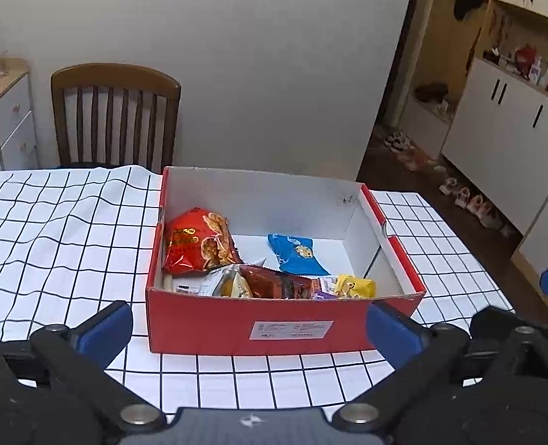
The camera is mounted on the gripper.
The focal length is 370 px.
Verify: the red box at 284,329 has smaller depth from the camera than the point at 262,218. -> yes
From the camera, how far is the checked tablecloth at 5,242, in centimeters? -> Somewhere near 43 centimeters.
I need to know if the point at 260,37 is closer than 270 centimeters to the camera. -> yes
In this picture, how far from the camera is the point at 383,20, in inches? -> About 46 inches from the camera.
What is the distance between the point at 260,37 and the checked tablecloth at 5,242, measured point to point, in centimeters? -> I'd say 100 centimeters.
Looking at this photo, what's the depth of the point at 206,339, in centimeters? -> Looks like 36 centimeters.
